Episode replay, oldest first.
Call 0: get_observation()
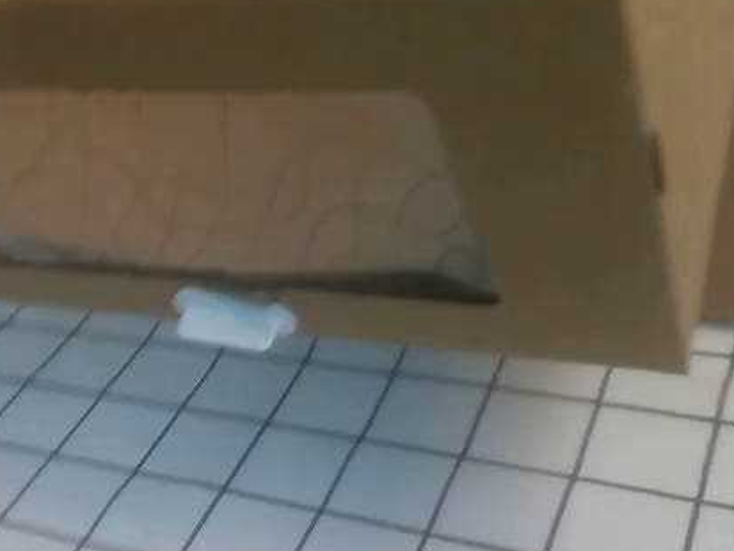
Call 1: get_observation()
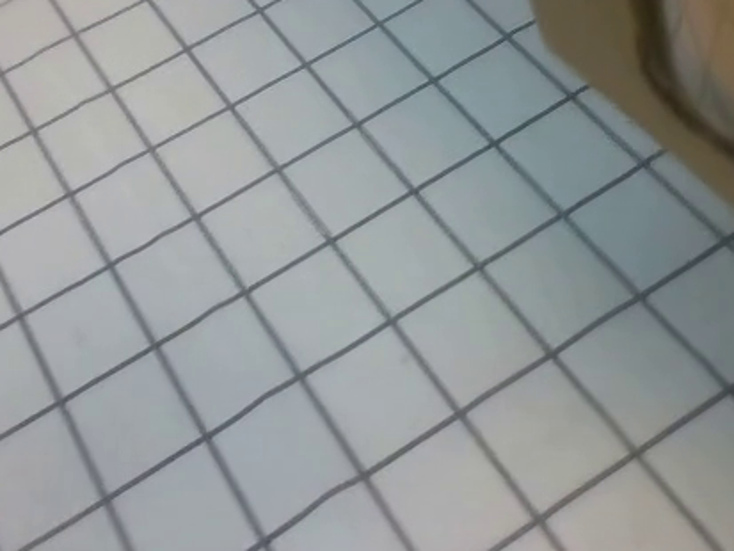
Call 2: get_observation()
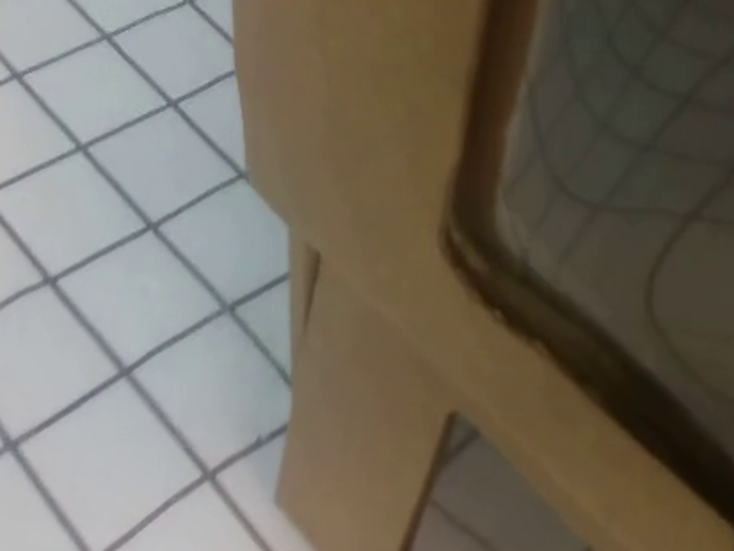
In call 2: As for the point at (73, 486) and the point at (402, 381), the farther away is the point at (73, 486).
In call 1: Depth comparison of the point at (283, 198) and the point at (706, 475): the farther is the point at (283, 198).
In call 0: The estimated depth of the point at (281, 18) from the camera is 233 millimeters.
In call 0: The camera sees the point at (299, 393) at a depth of 502 millimeters.
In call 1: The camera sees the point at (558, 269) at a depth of 415 millimeters.
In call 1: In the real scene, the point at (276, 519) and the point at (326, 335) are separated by 77 millimeters, point to point.
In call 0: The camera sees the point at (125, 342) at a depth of 569 millimeters.
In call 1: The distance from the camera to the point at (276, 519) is 375 millimeters.
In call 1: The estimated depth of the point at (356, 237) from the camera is 445 millimeters.
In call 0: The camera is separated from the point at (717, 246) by 437 millimeters.
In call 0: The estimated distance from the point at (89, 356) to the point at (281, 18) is 370 millimeters.
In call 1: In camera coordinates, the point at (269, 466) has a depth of 389 millimeters.
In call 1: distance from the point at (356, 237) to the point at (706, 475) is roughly 170 millimeters
